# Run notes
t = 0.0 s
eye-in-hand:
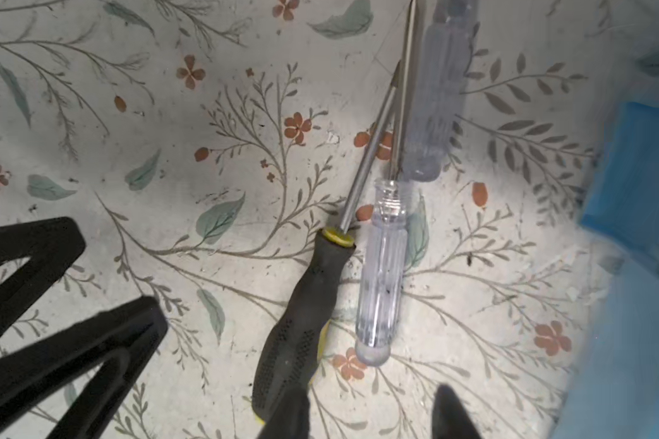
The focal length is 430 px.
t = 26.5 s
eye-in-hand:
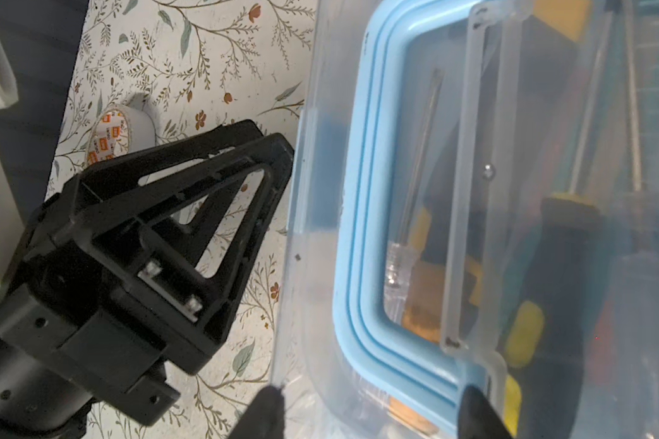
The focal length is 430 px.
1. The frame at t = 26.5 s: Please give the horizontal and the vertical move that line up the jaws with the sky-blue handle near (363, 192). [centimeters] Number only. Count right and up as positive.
0, 2
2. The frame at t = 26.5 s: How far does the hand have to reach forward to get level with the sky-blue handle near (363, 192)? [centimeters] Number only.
6
